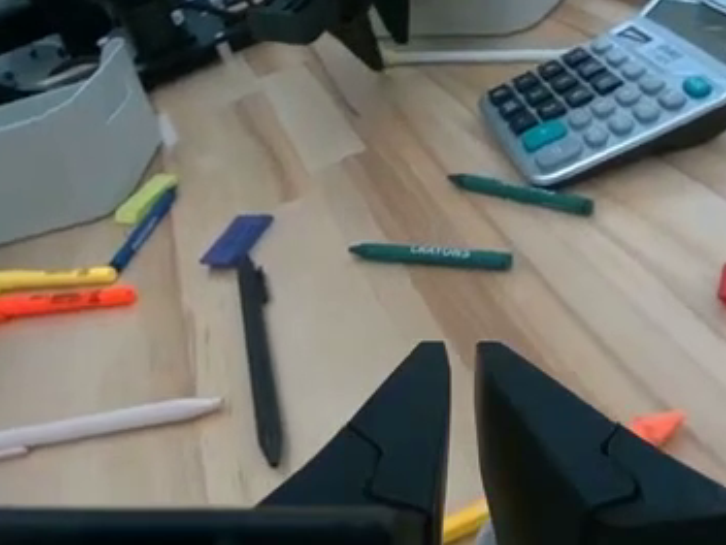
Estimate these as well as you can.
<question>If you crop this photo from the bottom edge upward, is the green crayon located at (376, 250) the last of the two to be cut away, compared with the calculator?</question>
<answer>no</answer>
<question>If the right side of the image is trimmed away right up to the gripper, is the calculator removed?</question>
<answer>yes</answer>
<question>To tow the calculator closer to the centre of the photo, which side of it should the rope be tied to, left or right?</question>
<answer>left</answer>
